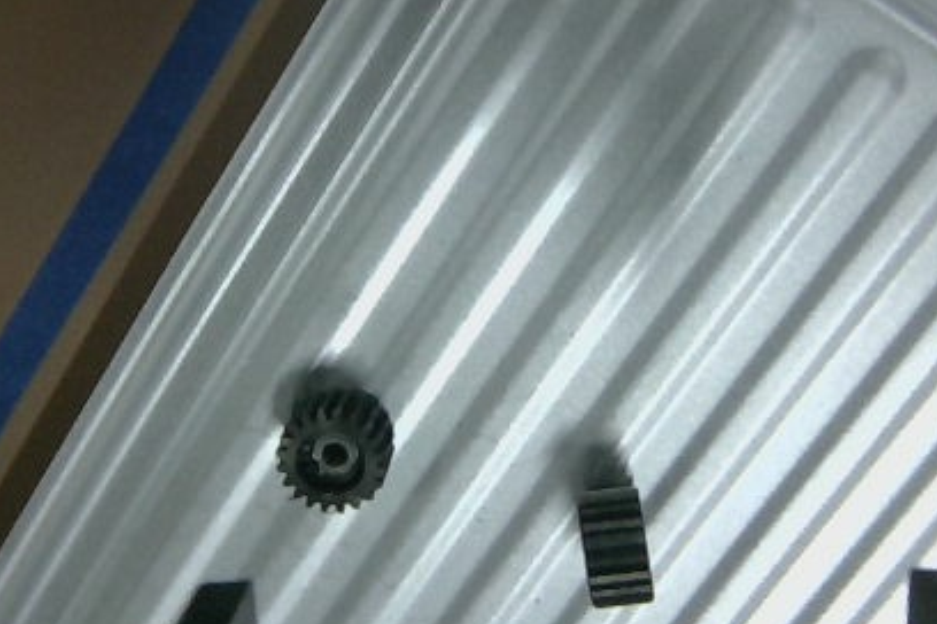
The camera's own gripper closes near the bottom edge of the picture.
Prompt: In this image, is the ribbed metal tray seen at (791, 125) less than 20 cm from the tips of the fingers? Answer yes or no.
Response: yes

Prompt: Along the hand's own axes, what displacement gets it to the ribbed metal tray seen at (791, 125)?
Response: 4.2 cm to the right, 7.2 cm up, 4.1 cm forward

